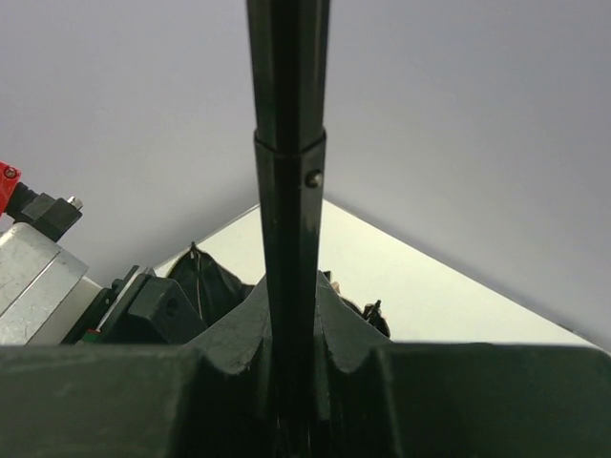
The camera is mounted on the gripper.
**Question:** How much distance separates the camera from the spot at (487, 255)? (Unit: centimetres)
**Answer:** approx. 64.5 centimetres

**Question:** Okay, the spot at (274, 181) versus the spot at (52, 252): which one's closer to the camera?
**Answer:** the spot at (274, 181)

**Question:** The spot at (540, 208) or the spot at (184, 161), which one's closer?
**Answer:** the spot at (540, 208)

